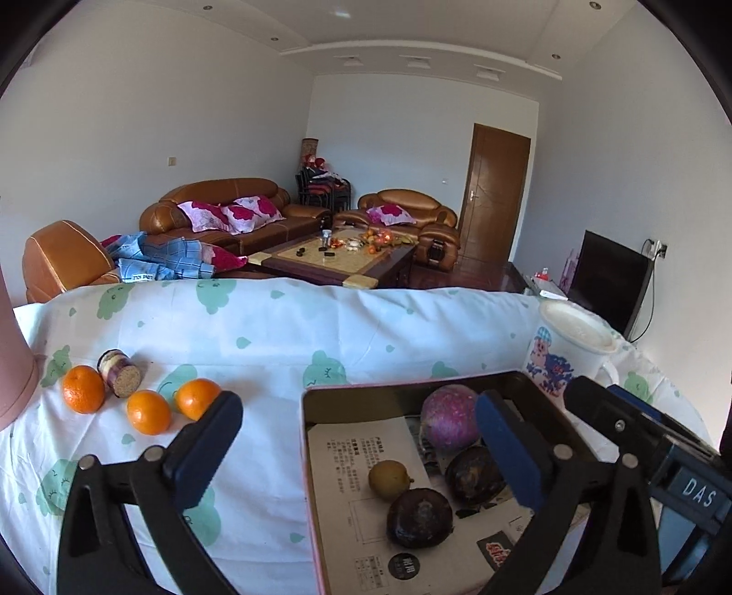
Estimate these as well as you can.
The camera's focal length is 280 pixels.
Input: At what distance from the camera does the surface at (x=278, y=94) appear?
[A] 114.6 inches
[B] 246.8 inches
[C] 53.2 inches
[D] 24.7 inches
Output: A
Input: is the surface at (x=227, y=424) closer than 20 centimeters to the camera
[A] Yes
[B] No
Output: A
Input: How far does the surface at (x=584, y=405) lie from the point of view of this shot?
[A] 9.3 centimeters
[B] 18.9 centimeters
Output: A
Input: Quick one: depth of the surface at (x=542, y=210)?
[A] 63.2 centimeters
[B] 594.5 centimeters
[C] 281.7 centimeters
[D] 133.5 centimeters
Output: C
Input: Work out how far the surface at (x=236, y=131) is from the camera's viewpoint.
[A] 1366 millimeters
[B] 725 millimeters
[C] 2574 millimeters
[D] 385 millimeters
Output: C
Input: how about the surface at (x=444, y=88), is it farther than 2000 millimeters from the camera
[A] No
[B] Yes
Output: B
